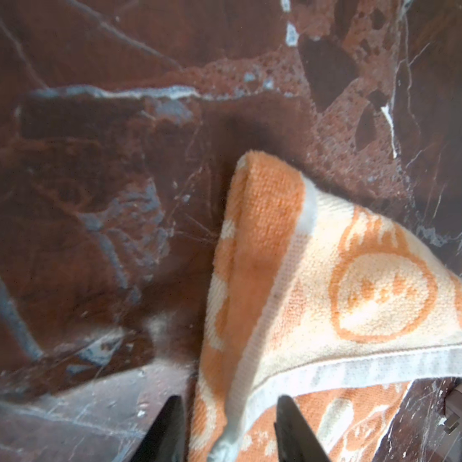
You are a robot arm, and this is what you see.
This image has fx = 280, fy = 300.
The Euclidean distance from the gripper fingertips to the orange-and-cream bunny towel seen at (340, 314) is 5.9 centimetres.
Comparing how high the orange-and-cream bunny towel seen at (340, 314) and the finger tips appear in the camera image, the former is higher.
